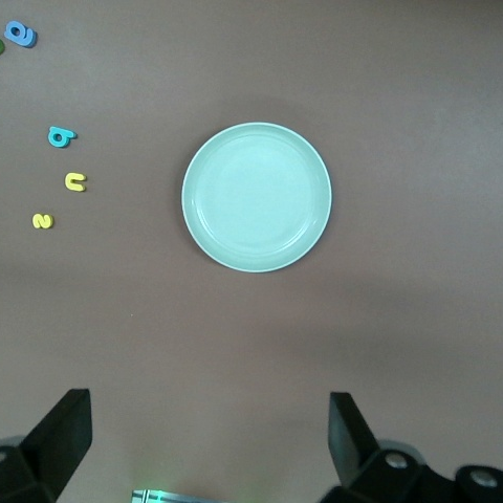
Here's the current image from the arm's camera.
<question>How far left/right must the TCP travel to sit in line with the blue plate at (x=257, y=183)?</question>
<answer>Right: 4 centimetres</answer>
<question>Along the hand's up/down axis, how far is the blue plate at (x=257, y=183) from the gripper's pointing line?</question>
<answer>Up: 11 centimetres</answer>
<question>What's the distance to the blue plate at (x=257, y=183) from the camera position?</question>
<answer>55 centimetres</answer>
